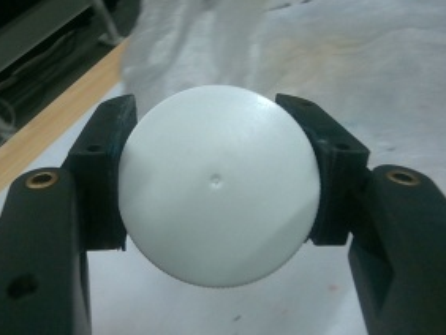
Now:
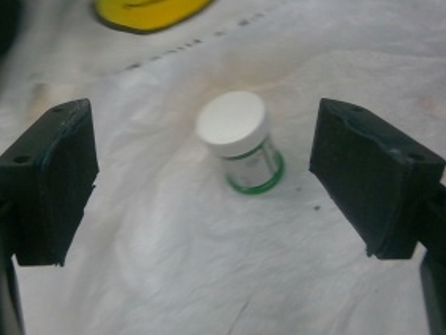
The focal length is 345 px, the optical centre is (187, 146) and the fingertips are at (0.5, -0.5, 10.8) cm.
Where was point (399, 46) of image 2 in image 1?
out of view
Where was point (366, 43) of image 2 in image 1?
[433, 25]
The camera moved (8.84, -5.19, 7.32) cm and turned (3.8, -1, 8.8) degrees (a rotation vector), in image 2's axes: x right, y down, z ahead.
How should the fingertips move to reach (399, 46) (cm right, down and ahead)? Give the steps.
Same point in image 1: out of view, so can't triangulate
Depth ≈ 24.6 cm
Right of the camera ≈ 15.3 cm
Down from the camera ≈ -7.2 cm
From the fingertips = (right, down, depth) − fingertips = (15.3, -7.2, 24.6) − (0.5, -0.5, 10.8) = (14.8, -6.7, 13.8) cm
Between the fingers? no
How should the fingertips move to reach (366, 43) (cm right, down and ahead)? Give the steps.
Same point in image 1: (433, 25)
Lens distortion: small
With the camera's turn undone = (433, 25) rotated by (-3.8, 1, -8.8) degrees = (417, 13)
Disparity in x = 417 − 366 = 51 px
Pixels from centre = 417 − 187 = 230 px
Depth = (focal length × move right − pixels from centre × move ahead) ÷ disparity = (345 × 8.84 − 230 × 7.32) ÷ 51 = (3049.8 − 1683.6) ÷ 51 = 1366.2 ÷ 51 = 26.8 cm
Right of the camera ≈ 14.0 cm
Down from the camera ≈ -8.1 cm
From the fingertips = (right, down, depth) − fingertips = (14.0, -8.1, 26.8) − (0.5, -0.5, 10.8) = (13.5, -7.6, 16.0) cm
Between the fingers? no
